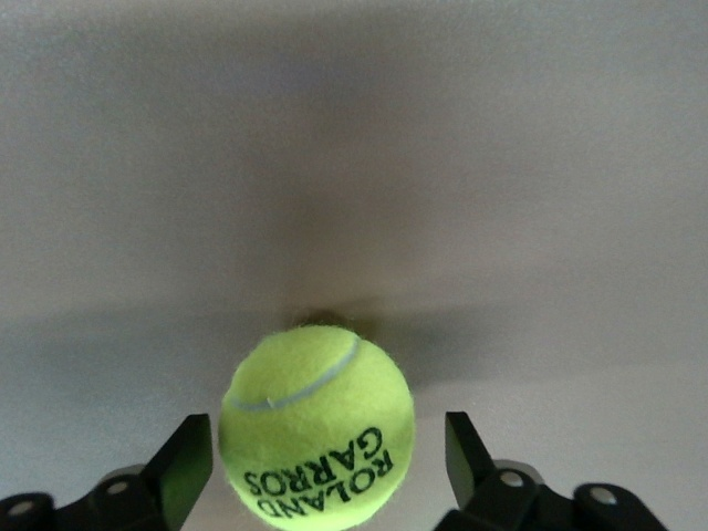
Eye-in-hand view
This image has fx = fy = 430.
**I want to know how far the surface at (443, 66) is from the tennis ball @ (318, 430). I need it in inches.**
4.1 in

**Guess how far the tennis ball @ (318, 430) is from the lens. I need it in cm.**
11.4 cm

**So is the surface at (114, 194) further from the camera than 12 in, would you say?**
No

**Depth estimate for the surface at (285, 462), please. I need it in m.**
0.113 m

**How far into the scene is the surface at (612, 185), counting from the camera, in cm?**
13.3 cm

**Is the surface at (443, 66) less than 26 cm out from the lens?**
Yes

